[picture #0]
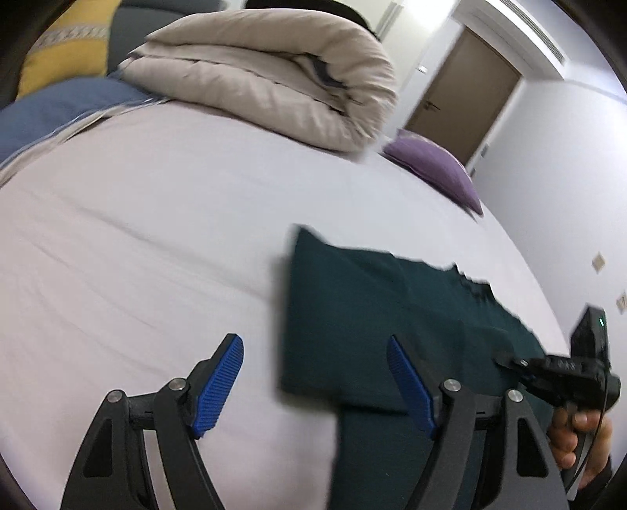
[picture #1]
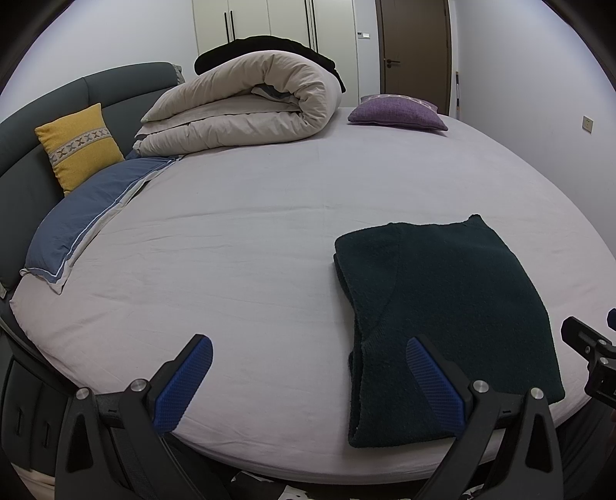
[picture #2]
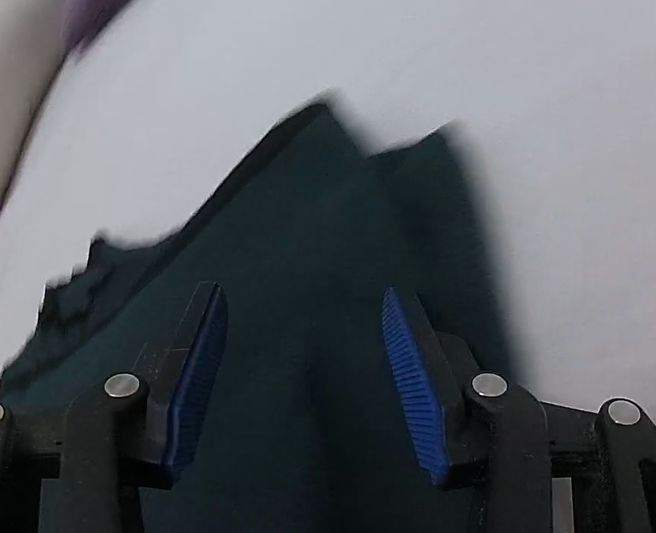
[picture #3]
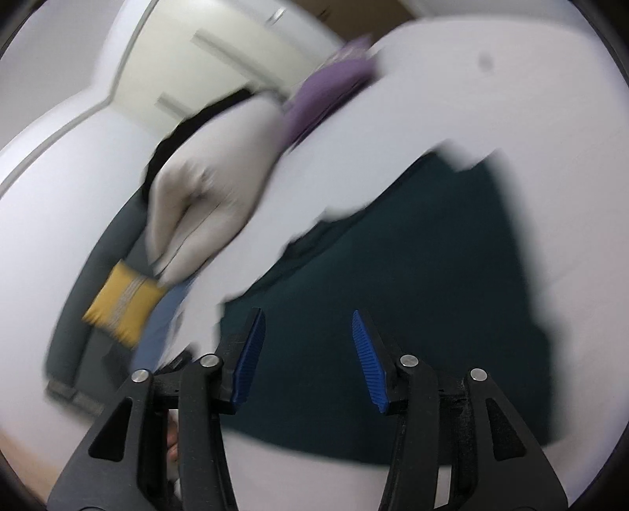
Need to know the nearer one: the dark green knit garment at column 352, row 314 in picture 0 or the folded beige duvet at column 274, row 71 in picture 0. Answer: the dark green knit garment
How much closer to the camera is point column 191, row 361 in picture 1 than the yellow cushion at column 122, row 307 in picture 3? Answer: 115.3 centimeters
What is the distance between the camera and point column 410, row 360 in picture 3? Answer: approximately 8.2 centimeters
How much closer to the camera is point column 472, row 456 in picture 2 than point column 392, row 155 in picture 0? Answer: 64.1 centimeters
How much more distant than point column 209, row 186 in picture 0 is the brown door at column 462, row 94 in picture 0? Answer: approximately 136.9 centimeters
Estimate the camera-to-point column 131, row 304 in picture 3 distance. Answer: approximately 127.9 centimeters
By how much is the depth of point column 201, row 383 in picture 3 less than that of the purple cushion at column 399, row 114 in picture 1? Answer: 68.3 centimeters
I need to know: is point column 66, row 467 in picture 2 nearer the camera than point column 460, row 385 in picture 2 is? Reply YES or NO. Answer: YES
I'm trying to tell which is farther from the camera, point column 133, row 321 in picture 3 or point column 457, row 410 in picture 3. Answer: point column 133, row 321 in picture 3
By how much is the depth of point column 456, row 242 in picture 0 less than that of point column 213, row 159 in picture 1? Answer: 20.7 centimeters
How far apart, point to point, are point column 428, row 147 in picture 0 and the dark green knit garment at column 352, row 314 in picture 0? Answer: approximately 77.3 centimeters
